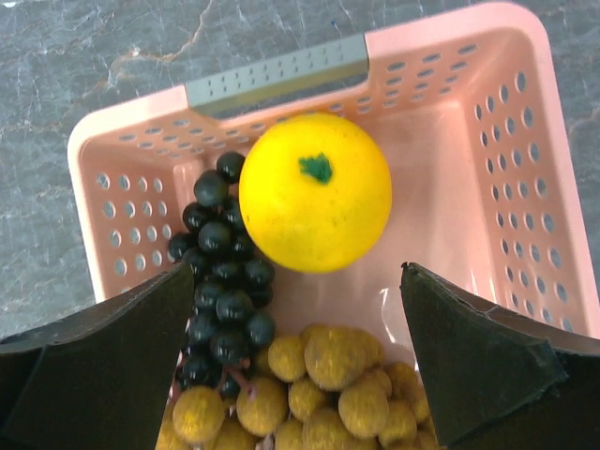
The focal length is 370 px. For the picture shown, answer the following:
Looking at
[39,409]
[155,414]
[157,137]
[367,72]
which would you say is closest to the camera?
[39,409]

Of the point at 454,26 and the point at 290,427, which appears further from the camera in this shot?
the point at 290,427

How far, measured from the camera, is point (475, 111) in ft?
0.655

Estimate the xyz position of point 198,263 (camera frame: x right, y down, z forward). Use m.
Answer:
(-0.058, 0.021, 0.208)

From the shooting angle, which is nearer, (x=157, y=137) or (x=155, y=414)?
(x=155, y=414)

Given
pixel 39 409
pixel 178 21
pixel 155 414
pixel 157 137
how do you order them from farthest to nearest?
pixel 178 21 → pixel 157 137 → pixel 155 414 → pixel 39 409

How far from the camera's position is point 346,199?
0.528 ft

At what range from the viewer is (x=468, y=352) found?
0.091 m

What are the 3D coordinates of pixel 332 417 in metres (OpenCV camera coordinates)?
(0.014, 0.084, 0.160)

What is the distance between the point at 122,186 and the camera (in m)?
0.196

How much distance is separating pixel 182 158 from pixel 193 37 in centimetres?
8.6

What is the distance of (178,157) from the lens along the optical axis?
0.230 metres

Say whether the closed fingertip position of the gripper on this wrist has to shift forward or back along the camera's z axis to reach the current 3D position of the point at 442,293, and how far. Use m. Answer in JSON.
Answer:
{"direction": "back", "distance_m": 0.042}

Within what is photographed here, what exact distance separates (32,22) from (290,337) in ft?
0.954

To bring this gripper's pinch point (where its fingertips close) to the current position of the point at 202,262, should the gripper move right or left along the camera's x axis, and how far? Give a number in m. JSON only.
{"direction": "left", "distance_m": 0.053}

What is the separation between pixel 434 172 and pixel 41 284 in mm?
293

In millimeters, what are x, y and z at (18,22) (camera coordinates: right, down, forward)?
(-207, -149, 267)

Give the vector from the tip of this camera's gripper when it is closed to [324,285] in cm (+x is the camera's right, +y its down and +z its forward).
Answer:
(1.8, 2.1, 8.6)

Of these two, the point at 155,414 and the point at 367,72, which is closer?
the point at 155,414

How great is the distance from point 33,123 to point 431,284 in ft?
0.985

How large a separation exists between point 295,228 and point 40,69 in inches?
9.58

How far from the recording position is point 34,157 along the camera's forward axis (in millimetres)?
270

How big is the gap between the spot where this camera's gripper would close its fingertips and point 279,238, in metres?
0.024

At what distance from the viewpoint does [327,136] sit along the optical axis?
16.3cm

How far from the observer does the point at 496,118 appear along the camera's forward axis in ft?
0.581

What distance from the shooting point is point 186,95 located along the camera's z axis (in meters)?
0.160

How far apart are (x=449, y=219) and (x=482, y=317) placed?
0.142 metres
